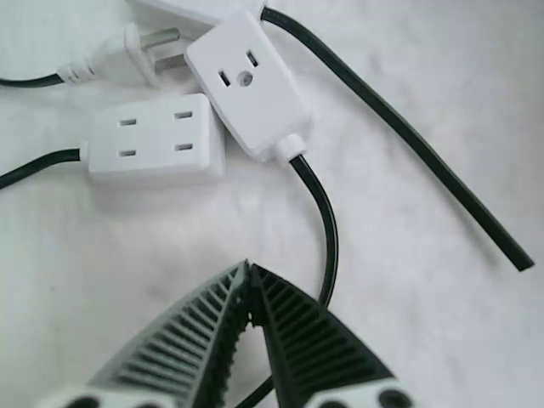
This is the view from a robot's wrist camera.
The longest visible dimension of the socket seen at (158, 138) is 2.0 inches.
A grasp on the socket seen at (158, 138) requires a jaw opening of about 1.1 inches.
